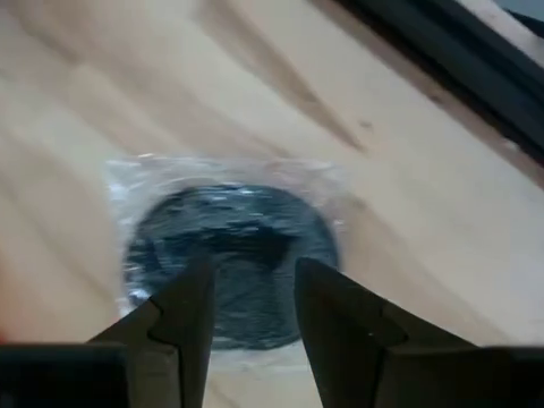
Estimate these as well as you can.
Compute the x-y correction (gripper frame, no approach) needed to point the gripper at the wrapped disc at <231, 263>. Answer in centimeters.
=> left: 0.5 and down: 2.7
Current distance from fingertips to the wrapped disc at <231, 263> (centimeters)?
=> 5.8
